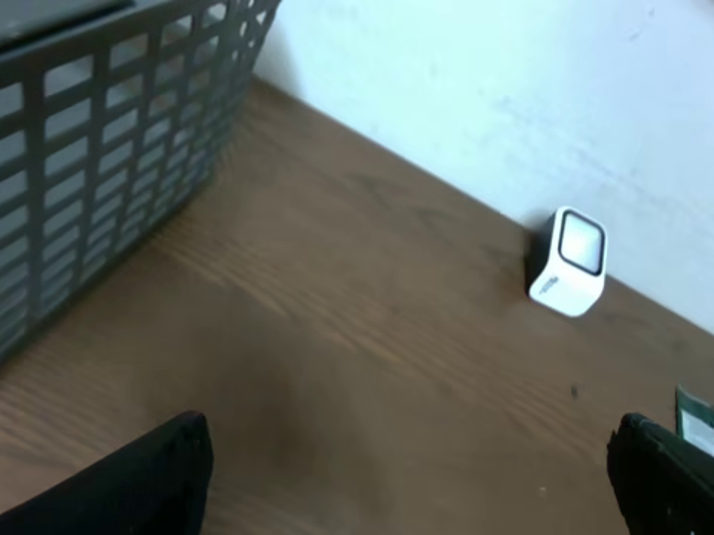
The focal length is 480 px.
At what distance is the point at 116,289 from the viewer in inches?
16.71

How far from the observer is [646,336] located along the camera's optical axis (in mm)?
668

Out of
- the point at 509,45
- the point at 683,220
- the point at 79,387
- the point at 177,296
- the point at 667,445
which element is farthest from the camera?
the point at 683,220

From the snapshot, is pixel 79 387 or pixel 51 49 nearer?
pixel 51 49

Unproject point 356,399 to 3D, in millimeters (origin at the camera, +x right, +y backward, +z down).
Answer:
(0, -439, 119)

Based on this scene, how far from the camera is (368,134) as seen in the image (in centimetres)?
70.6

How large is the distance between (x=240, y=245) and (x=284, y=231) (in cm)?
5.5

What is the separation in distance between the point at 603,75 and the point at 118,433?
614 mm

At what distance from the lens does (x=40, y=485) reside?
0.322 metres

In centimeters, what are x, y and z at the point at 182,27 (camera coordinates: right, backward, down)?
(-9.6, -27.6, -13.3)

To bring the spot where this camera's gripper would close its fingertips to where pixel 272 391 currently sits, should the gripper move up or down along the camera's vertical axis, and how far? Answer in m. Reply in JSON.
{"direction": "down", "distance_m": 0.071}

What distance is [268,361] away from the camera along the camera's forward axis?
43.2 cm

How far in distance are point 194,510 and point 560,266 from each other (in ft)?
1.868

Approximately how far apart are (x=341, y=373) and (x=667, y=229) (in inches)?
20.97

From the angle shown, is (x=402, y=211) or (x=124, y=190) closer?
(x=124, y=190)

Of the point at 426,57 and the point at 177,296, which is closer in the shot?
the point at 177,296

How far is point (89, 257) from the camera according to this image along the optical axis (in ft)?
1.153

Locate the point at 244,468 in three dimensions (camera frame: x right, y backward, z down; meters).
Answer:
(-0.082, -0.368, 0.150)

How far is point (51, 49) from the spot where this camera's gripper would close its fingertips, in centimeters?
18.7

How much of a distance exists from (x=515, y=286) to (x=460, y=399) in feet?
0.693

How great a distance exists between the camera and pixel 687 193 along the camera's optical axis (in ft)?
2.018

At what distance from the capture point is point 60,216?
0.903 ft

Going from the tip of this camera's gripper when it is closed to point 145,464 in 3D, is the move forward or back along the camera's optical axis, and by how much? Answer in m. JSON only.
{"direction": "back", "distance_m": 0.018}

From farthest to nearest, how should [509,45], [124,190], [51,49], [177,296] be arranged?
1. [509,45]
2. [177,296]
3. [124,190]
4. [51,49]

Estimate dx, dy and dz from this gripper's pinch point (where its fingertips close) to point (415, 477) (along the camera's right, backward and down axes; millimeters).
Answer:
(42, -315, 147)

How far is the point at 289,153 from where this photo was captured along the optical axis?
0.623 meters

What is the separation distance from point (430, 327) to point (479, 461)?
14.7 cm
